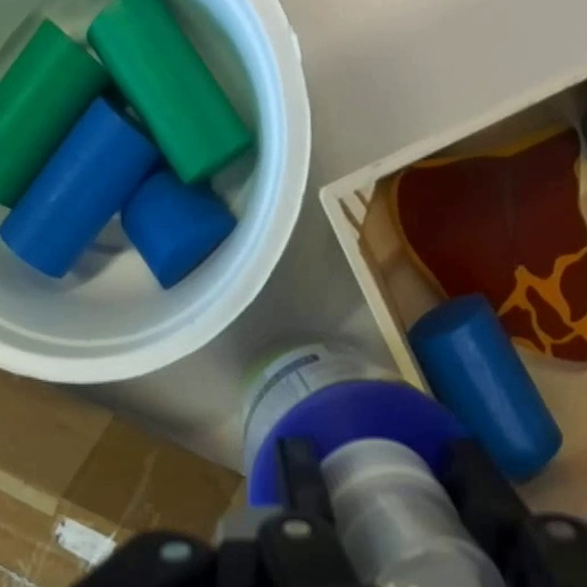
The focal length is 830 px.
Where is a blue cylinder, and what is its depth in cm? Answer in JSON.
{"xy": [94, 172], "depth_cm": 29.1}
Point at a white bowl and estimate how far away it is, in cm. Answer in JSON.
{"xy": [89, 328], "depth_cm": 29.6}
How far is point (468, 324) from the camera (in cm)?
28.1
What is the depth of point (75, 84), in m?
0.29
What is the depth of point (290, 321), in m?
0.33
